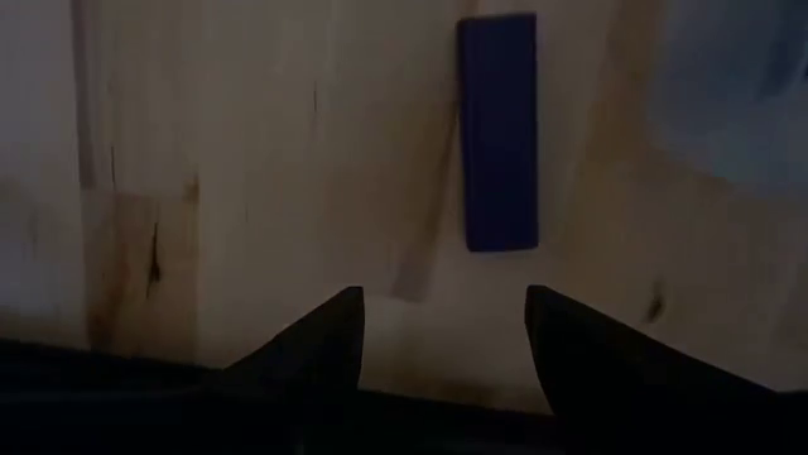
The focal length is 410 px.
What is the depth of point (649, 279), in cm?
16.4
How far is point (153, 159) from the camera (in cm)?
15.3
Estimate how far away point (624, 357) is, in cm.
6.5
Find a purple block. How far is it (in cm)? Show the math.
Location: (501, 133)
Edge pixels: (460, 133), (536, 132)
Apparent size = √((536 - 460)² + (133 - 132)²) = 76 px
Physical size ≈ 2.6 cm
Distance from the camera = focal length × physical size / apparent size = 410 × 2.6 / 76 = 14.0 cm
